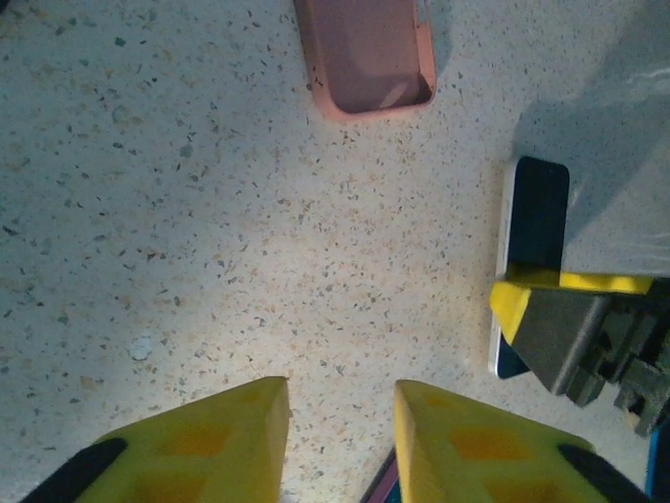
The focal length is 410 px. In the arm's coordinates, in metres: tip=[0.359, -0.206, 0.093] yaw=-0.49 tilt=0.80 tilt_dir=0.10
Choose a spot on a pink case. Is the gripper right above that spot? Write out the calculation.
Pink case: at (369, 47)
Going straight down, the gripper lands at: (205, 331)
Error right in the image ≈ 0.079 m
Error up in the image ≈ 0.124 m
Image right, in the arm's axes = (cos(yaw), sin(yaw)) = (cos(-0.49), sin(-0.49)) = (0.882, -0.471)
Image up, in the arm's axes = (-sin(yaw), cos(yaw)) = (0.471, 0.882)
Move = error right × image right + error up × image up = 0.079 × (0.882, -0.471) + 0.124 × (0.471, 0.882) = (0.128, 0.072) m
New position = tip + move = (0.359, -0.206) + (0.128, 0.072) = (0.487, -0.134) m
Length of the move = √(0.128² + 0.072²) = 0.147 m
Lined up (within 0.02 m)? 0.147 ≥ 0.02, so no
